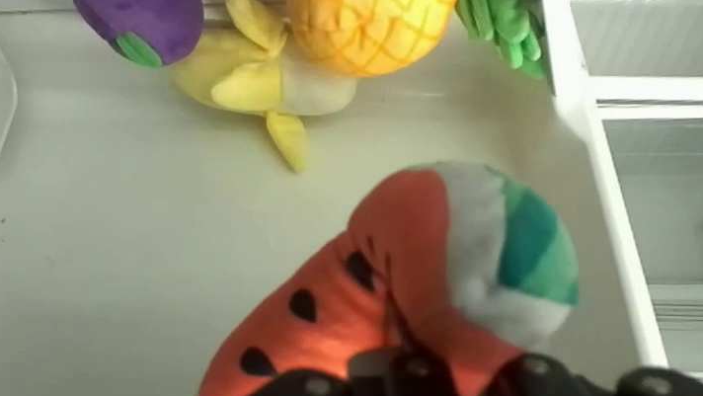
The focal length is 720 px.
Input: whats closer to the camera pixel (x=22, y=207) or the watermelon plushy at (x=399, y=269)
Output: watermelon plushy at (x=399, y=269)
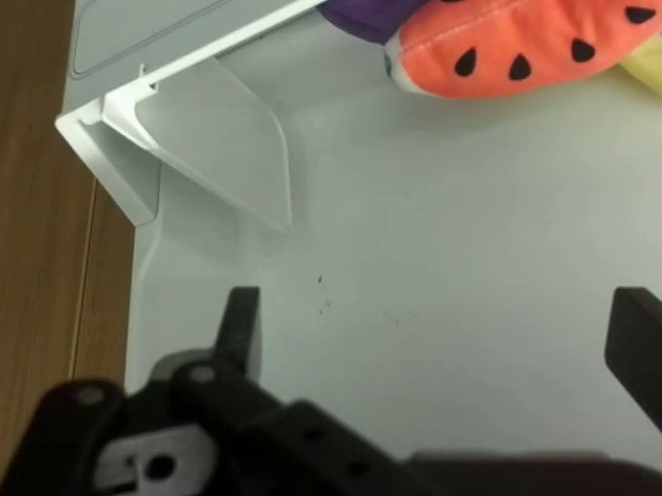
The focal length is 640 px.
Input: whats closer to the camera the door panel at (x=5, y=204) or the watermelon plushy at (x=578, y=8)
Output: watermelon plushy
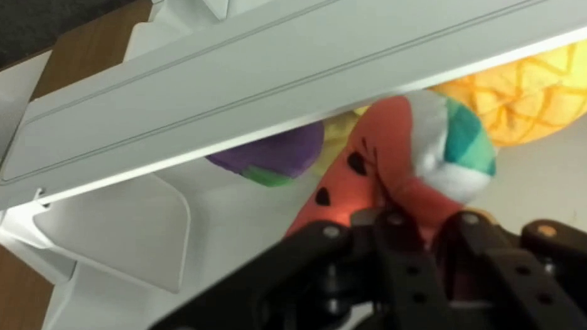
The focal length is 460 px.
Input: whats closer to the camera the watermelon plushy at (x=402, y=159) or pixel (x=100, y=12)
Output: watermelon plushy at (x=402, y=159)
